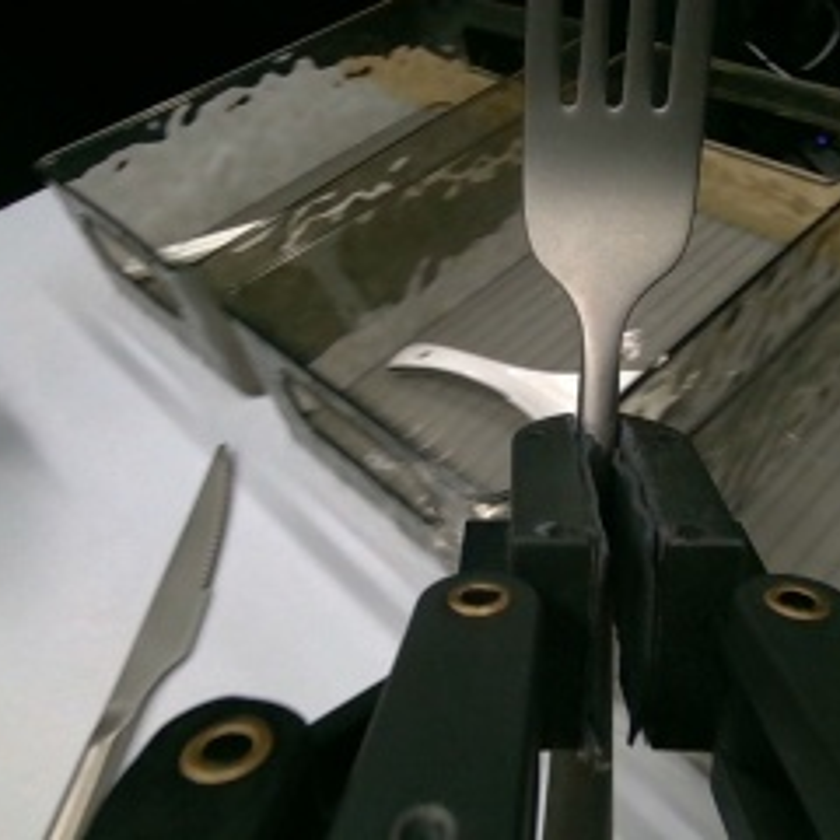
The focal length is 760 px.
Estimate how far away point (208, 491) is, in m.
0.317
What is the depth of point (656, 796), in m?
0.221
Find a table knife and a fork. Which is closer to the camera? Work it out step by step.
Table knife: pixel (180, 603), depth ≈ 28.1 cm
Fork: pixel (607, 152), depth ≈ 8.6 cm
Comparison: 8.6 < 28.1
Closer: fork
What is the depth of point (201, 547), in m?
0.298
